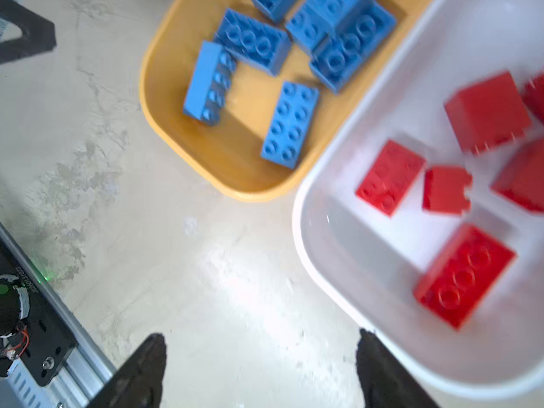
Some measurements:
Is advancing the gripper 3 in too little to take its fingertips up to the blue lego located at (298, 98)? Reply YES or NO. YES.
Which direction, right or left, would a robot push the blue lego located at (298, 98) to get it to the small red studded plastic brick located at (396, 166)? Right.
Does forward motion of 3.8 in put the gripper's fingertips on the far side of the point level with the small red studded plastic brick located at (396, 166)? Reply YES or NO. NO.
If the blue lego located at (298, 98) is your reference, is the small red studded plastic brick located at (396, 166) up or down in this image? Down.
